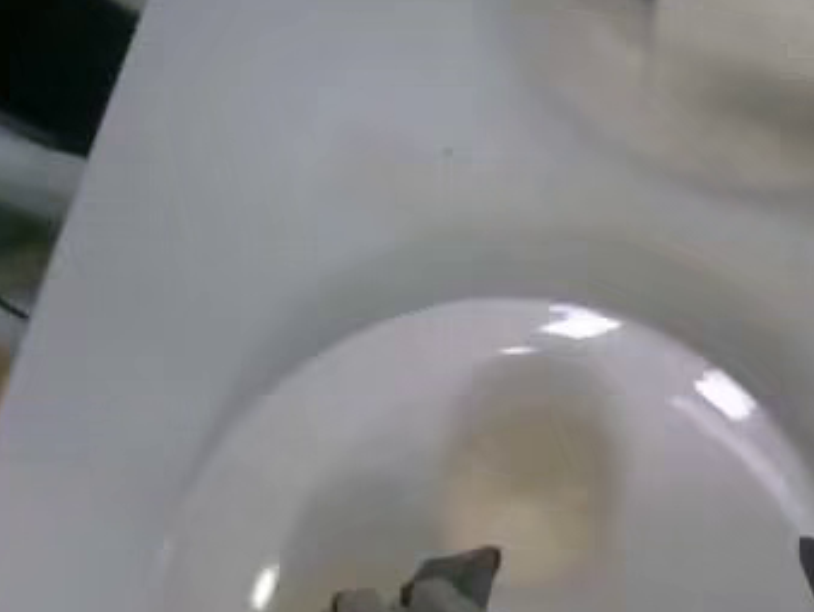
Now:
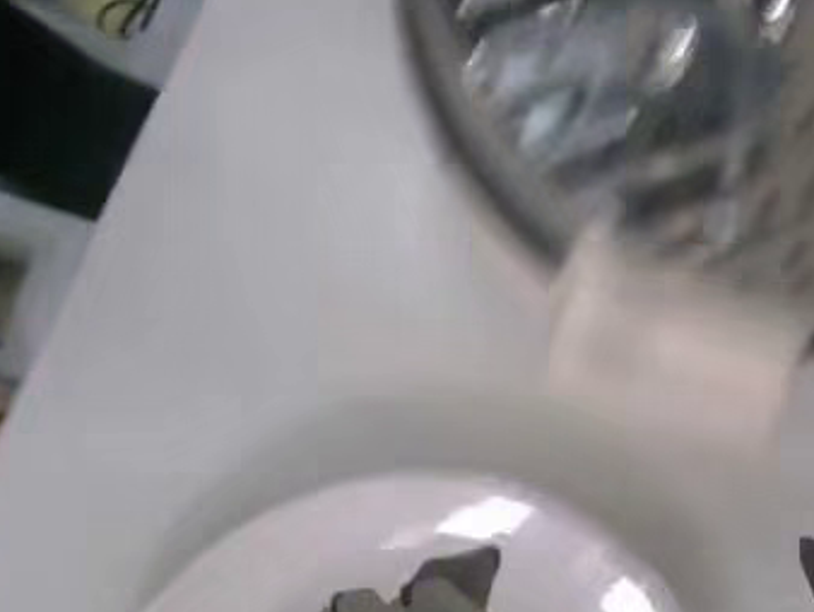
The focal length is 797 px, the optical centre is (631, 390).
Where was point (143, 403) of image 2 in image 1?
[180, 248]
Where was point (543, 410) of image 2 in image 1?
[613, 232]
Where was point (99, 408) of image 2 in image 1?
[134, 256]
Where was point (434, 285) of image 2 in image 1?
[483, 104]
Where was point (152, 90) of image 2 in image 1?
hidden
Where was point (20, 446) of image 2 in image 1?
[54, 301]
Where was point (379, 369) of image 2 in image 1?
[430, 198]
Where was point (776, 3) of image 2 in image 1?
out of view
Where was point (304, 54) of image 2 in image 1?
out of view
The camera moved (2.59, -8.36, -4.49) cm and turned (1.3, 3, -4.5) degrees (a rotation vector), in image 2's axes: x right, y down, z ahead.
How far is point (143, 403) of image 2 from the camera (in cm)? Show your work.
Match in image 1: (180, 248)
Lens distortion: small
With the camera's turn undone = (180, 248) rotated by (-1.3, -3, 4.5) degrees = (138, 225)
Parallax in y = 225 − 403 = -178 px
Pixels from centre = 225 − 390 = -165 px
Depth = (focal length × move down − pixels from centre × move ahead) / parallax = (797 × (-8.36) − (-165) × (-4.49)) / (-178) = (-6662.92 − 740.85) / (-178) = -7403.77 / (-178) = 41.6 cm
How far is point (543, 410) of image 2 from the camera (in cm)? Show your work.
Match in image 1: (613, 232)
Lens distortion: small
With the camera's turn undone = (613, 232) rotated by (-1.3, -3, 4.5) degrees = (583, 248)
Parallax in y = 248 − 410 = -162 px
Pixels from centre = 248 − 390 = -142 px
Depth = (focal length × move down − pixels from centre × move ahead) / parallax = (797 × (-8.36) − (-142) × (-4.49)) / (-162) = (-6662.92 − 637.58) / (-162) = -7300.5 / (-162) = 45.1 cm
